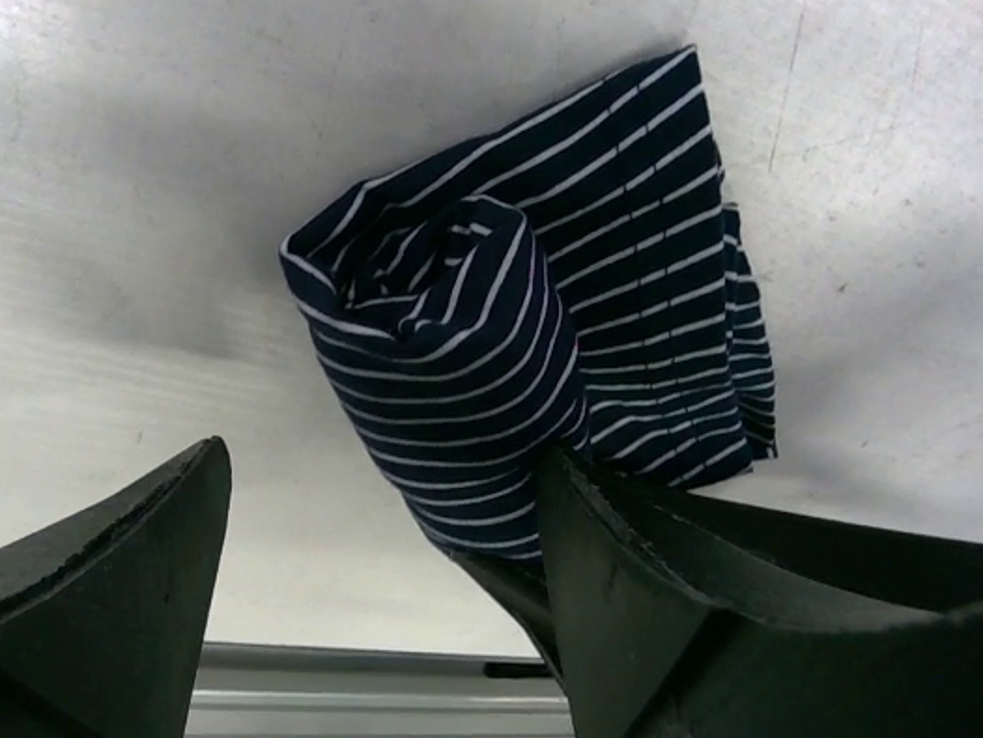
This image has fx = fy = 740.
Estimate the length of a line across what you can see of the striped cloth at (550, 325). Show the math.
Actual span: about 9.6 cm
Endpoints: (346, 412), (741, 246)
Span in the image = sqrt((741 - 346)^2 + (412 - 246)^2) = 428 px
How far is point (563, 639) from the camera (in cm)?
12.5
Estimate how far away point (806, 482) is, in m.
0.247
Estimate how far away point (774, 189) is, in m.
0.161
